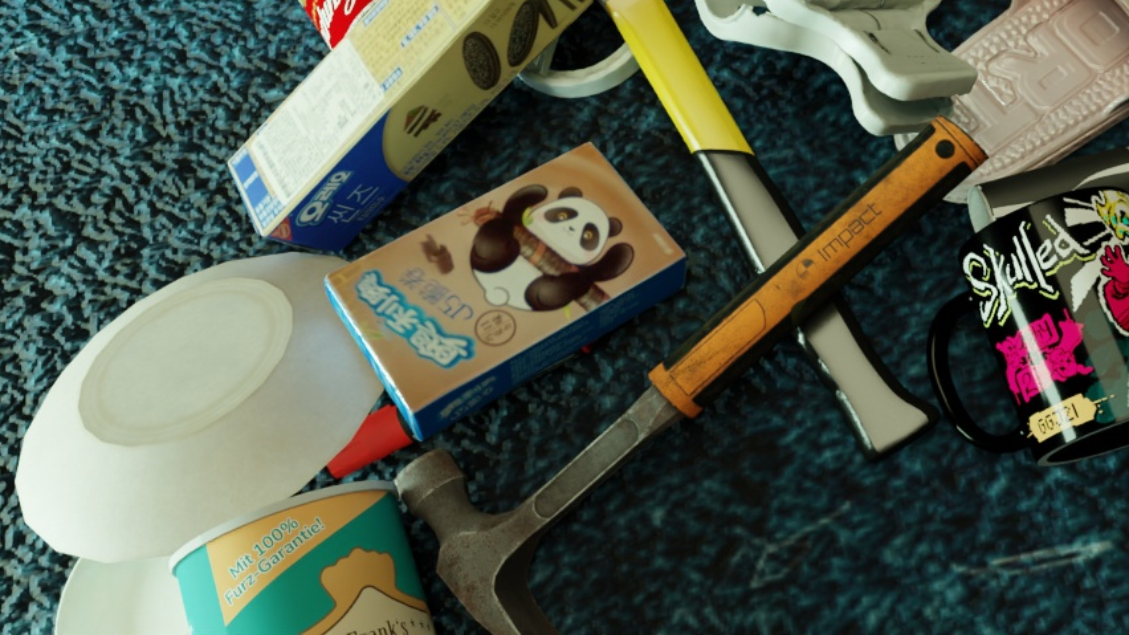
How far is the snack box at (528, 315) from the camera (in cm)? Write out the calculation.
Endpoints: (370, 365), (647, 207)
True size ≈ 15.5 cm
Apparent size = √((647 − 370)² + (365 − 207)²) = 319 px
Focal length ≈ 1220 px
Distance = focal length × true size / apparent size = 1220 × 15.5 / 319 = 59.3 cm
